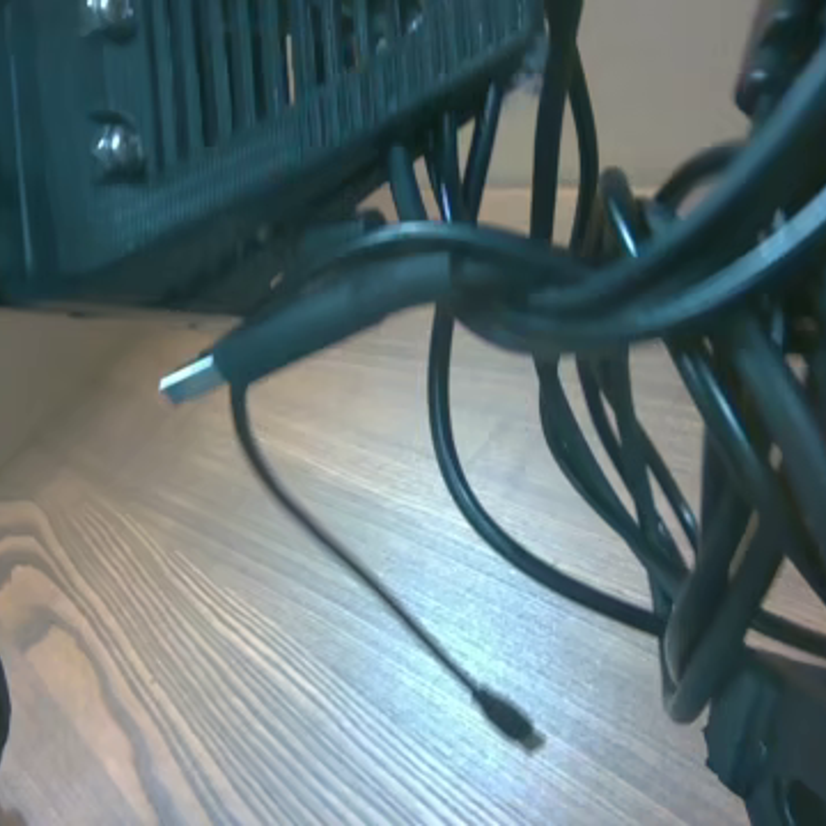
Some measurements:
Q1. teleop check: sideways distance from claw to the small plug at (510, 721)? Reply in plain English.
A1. The left/right gap between the gripper fingers and the small plug at (510, 721) measures 76 mm right.

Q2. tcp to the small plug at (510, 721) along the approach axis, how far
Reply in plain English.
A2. Measured along the approach axis, the fingertips are short of the small plug at (510, 721) by 232 mm.

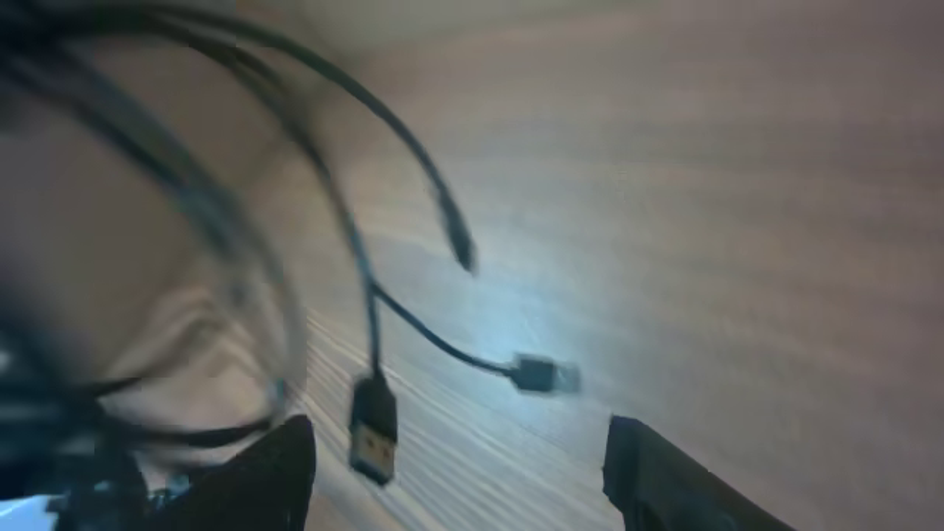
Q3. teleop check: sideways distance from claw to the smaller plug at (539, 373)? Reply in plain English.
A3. The left/right gap between the gripper fingers and the smaller plug at (539, 373) measures 59 mm right.

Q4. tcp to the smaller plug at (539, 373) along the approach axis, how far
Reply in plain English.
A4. Measured along the approach axis, the fingertips are short of the smaller plug at (539, 373) by 258 mm.

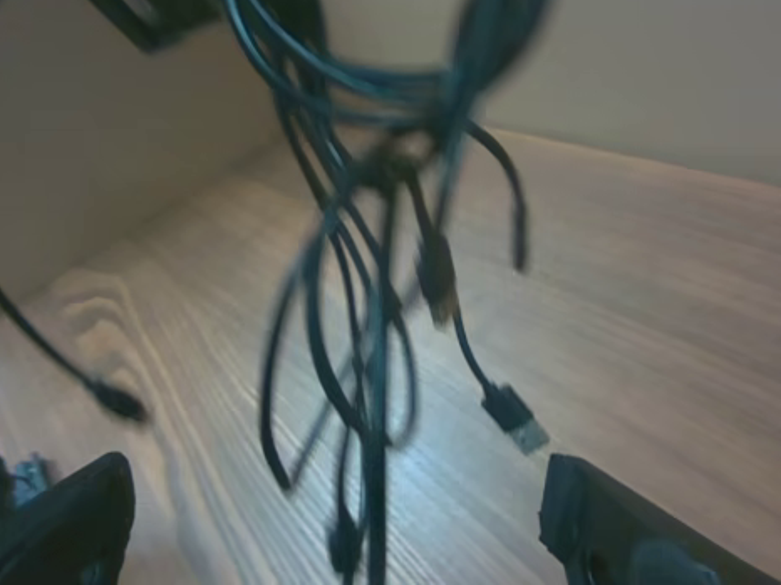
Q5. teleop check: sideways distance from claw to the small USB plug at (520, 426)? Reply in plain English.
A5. The left/right gap between the gripper fingers and the small USB plug at (520, 426) measures 142 mm right.

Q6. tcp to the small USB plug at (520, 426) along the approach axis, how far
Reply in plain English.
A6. Measured along the approach axis, the fingertips are short of the small USB plug at (520, 426) by 287 mm.

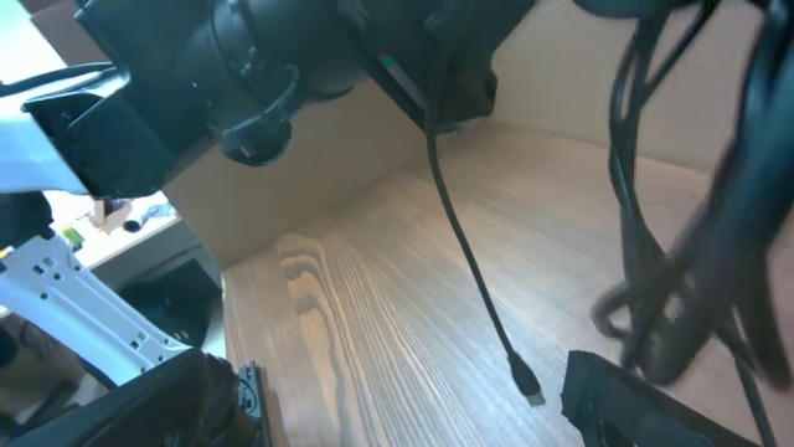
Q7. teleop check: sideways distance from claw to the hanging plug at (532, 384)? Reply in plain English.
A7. The left/right gap between the gripper fingers and the hanging plug at (532, 384) measures 155 mm right.

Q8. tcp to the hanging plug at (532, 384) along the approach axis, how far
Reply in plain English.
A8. Measured along the approach axis, the fingertips are short of the hanging plug at (532, 384) by 263 mm.

